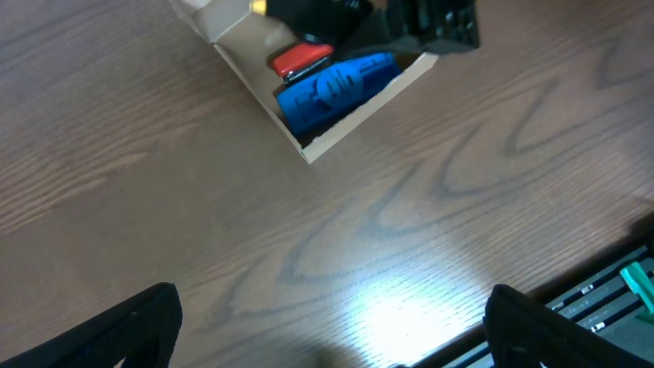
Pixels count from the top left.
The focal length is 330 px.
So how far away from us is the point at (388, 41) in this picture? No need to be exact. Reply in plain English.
That's 20 cm.
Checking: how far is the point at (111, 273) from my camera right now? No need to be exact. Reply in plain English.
Maybe 40 cm.
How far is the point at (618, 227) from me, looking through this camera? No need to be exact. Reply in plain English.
38 cm from the camera.
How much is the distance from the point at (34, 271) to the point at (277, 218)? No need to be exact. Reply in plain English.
That's roughly 31 cm.
